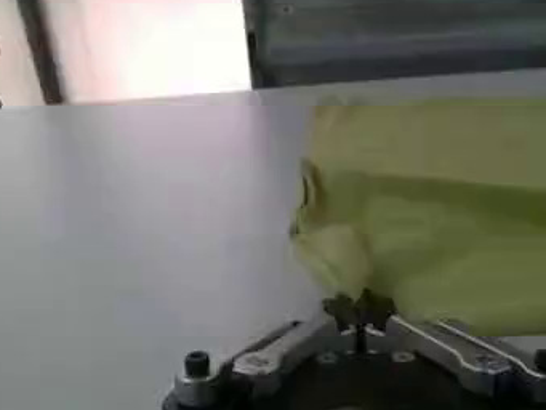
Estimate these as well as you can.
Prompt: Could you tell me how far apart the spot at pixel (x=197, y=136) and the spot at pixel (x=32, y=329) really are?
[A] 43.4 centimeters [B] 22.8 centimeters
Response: B

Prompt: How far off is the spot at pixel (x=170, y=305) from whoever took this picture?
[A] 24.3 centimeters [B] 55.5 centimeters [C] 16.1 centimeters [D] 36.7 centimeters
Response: A

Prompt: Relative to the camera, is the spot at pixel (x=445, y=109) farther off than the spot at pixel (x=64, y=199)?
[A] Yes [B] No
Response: A

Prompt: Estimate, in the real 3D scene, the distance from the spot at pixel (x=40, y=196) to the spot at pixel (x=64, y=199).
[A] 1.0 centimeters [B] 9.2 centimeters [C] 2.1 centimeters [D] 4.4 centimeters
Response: C

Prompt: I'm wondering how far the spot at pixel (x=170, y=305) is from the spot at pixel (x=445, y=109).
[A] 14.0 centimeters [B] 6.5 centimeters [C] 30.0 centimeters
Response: C

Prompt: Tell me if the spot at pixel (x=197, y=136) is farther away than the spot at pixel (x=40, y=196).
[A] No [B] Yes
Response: B

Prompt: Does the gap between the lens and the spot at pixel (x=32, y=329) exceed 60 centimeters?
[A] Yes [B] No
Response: B

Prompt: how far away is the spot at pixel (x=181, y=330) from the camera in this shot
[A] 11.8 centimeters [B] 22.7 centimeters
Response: B

